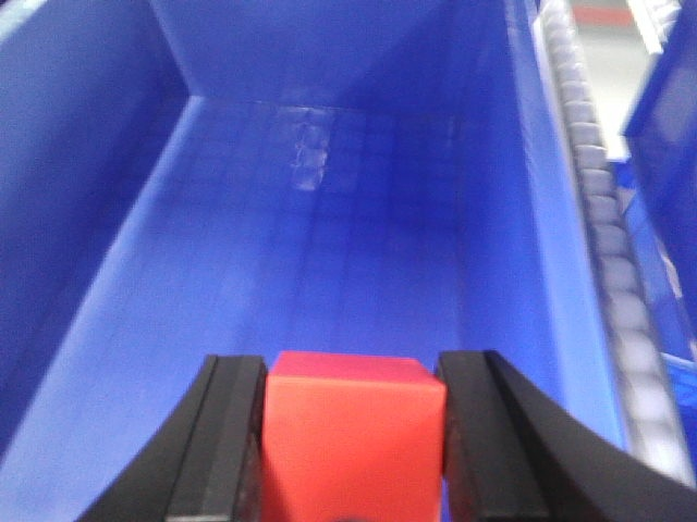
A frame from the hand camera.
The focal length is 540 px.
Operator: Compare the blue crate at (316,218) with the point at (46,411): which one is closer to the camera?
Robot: point at (46,411)
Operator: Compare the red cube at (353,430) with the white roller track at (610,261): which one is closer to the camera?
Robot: red cube
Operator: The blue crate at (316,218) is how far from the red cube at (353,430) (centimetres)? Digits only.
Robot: 38.3
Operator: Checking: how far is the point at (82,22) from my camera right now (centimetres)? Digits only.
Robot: 41.8
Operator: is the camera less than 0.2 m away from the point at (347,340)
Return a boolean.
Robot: False
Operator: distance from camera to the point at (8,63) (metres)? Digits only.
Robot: 0.346
